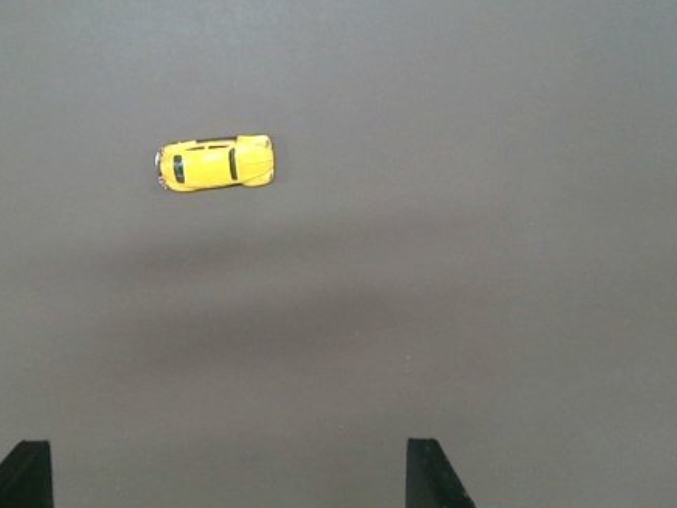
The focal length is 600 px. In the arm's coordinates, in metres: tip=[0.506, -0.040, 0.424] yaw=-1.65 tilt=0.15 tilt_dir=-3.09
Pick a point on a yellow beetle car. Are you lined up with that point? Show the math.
Yellow beetle car: at (227, 160)
Going straight down, the gripper lands at: (248, 182)
Offset right in the image ≈ -0.019 m
Offset up in the image ≈ 0.022 m
Image right, in the arm's axes = (cos(yaw), sin(yaw)) = (cos(-1.65), sin(-1.65)) = (-0.079, -0.997)
Image up, in the arm's axes = (-sin(yaw), cos(yaw)) = (0.997, -0.079)
Move = offset right × image right + offset up × image up = -0.019 × (-0.079, -0.997) + 0.022 × (0.997, -0.079) = (0.023, 0.017) m
New position = tip + move = (0.506, -0.040) + (0.023, 0.017) = (0.529, -0.023) m
Length of the move = √(0.023² + 0.017²) = 0.029 m
Lined up (within 0.02 m)? 0.029 ≥ 0.02, so no
